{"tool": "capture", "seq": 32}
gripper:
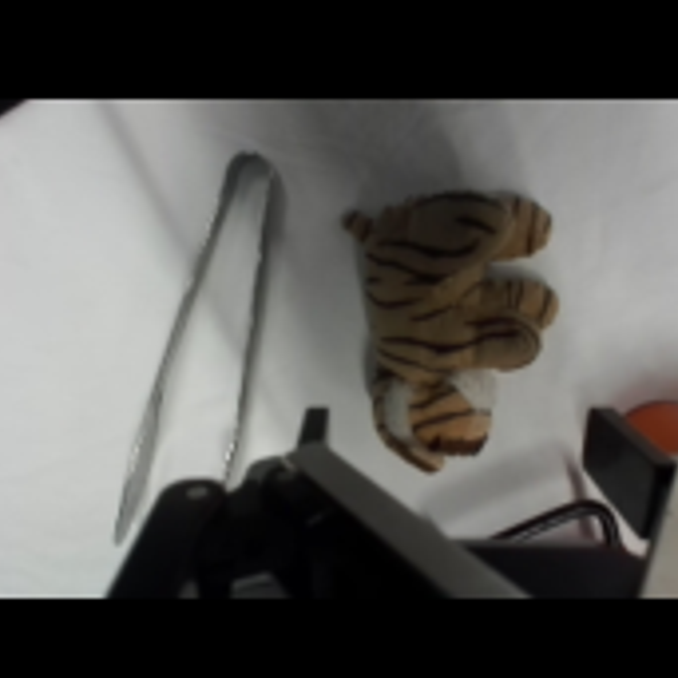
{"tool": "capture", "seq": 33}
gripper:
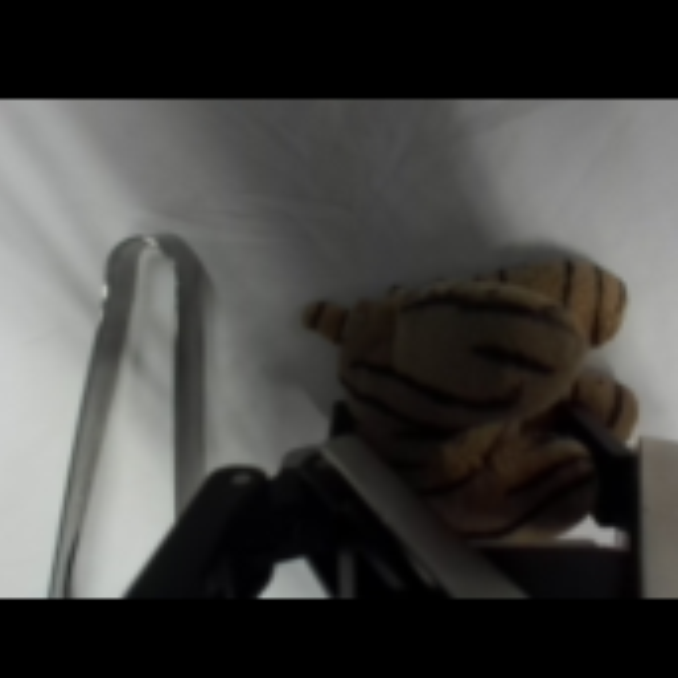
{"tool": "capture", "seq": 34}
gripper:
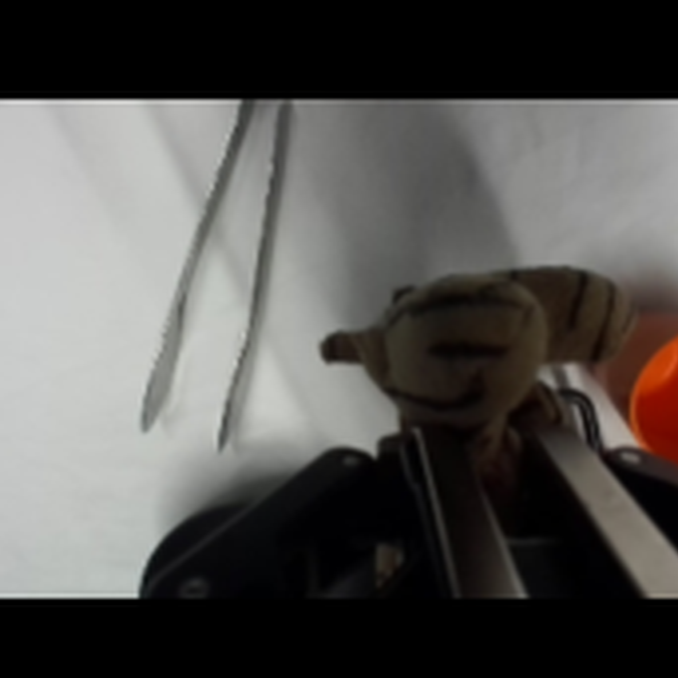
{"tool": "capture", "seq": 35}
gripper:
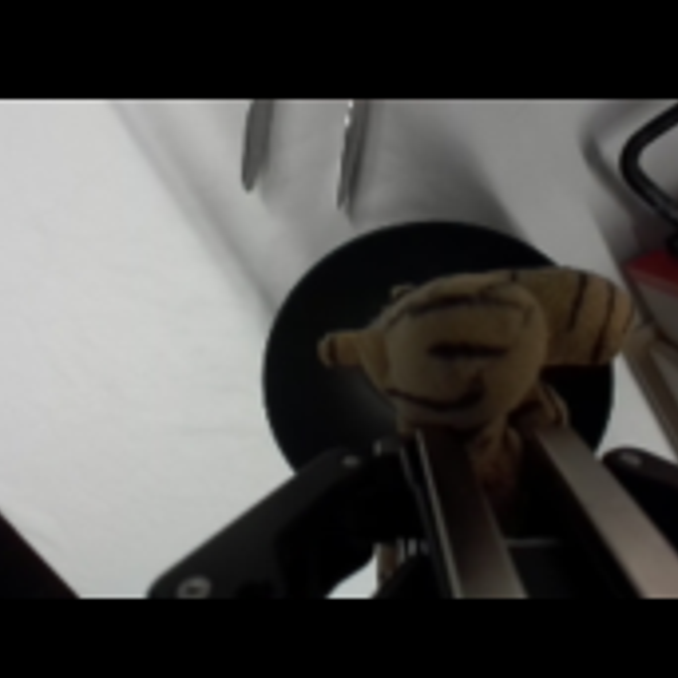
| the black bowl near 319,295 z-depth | 24.3 cm |
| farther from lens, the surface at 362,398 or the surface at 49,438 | the surface at 49,438 |
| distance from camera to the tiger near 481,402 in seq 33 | 11.2 cm |
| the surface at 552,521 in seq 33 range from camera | 11.6 cm |
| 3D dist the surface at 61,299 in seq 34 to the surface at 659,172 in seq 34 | 37.6 cm |
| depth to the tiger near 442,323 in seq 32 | 20.2 cm |
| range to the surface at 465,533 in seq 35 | 7.9 cm |
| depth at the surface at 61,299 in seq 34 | 32.4 cm |
